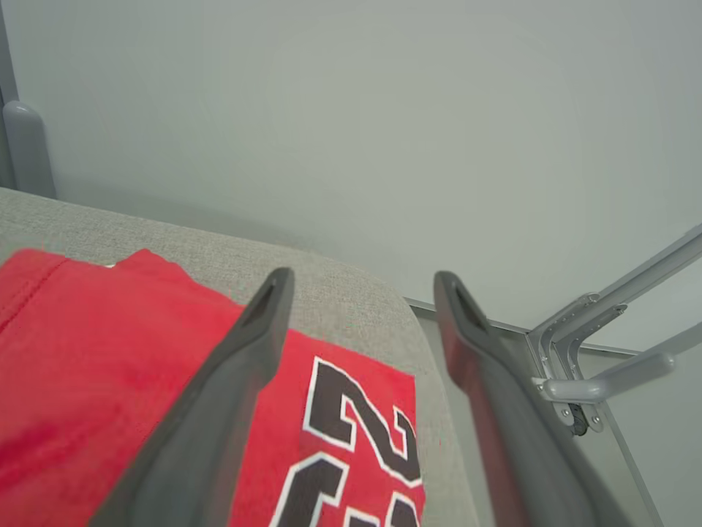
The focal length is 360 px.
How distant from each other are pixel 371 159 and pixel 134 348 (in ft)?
1.319

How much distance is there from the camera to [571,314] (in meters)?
0.770

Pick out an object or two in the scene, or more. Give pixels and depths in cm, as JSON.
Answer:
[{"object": "bracket", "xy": [567, 353], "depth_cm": 79.8}, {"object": "garment", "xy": [85, 381], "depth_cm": 13.6}]

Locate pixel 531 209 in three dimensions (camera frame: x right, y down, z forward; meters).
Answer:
(0.297, -0.089, 0.570)

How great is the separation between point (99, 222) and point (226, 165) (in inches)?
10.74

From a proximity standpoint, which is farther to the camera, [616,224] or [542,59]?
[616,224]

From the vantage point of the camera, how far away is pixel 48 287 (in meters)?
0.156

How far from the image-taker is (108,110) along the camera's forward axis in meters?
0.420

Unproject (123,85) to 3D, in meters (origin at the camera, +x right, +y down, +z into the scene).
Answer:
(-0.255, -0.200, 0.398)

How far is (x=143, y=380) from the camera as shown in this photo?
146 mm

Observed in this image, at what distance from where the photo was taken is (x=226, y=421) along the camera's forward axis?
6.6 cm

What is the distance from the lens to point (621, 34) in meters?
0.370

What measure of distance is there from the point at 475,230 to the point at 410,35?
1.088ft

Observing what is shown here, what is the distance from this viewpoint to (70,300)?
0.156 m

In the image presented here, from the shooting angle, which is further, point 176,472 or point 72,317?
point 72,317

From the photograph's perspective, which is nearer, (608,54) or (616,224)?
(608,54)

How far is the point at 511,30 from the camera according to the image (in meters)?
0.369
